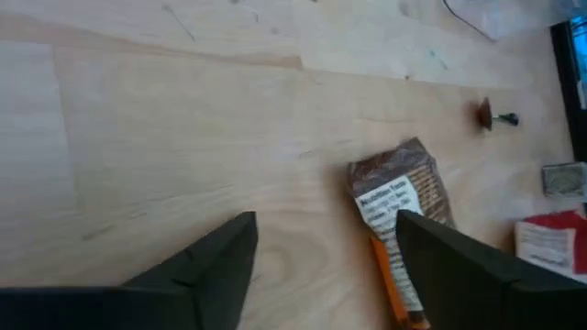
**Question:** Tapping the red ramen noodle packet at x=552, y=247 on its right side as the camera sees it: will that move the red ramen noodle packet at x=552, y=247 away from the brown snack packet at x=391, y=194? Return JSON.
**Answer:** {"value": "no"}

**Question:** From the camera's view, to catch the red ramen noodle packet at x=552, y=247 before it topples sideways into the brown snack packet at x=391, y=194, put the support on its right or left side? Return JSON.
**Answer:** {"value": "left"}

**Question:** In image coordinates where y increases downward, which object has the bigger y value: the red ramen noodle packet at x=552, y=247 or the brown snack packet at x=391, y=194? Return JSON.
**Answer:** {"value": "the red ramen noodle packet"}

